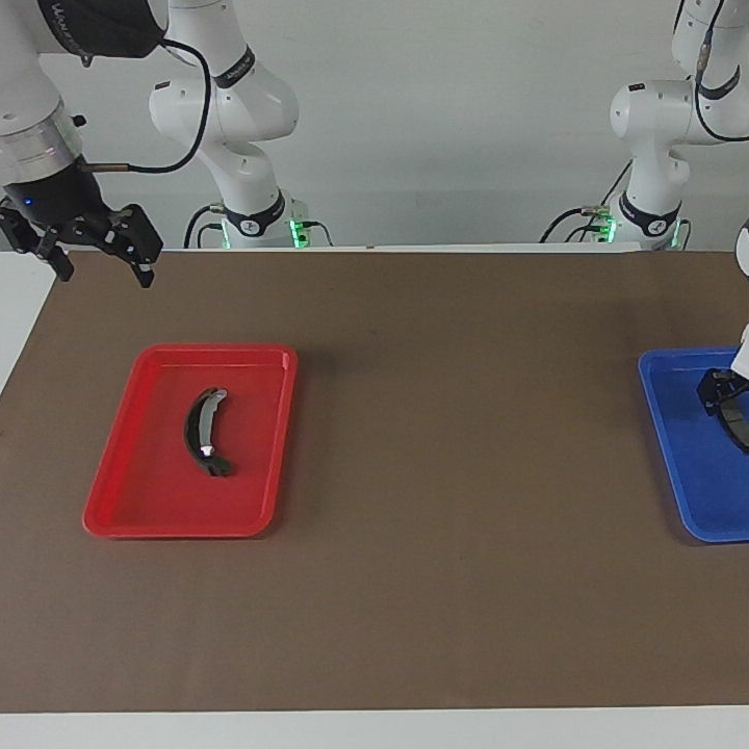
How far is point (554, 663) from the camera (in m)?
0.82
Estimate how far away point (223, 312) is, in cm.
114.3
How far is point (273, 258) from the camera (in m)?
1.23
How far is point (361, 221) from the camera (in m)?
1.98
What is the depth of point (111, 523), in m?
0.91
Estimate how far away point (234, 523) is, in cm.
91.2
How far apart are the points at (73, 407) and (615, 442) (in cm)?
86.8
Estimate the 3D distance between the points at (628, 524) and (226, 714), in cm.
58.5
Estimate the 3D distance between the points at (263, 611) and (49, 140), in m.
0.60
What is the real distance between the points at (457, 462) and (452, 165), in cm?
112.8
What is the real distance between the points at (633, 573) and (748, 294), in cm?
60.4
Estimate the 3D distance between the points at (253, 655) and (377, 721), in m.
0.18
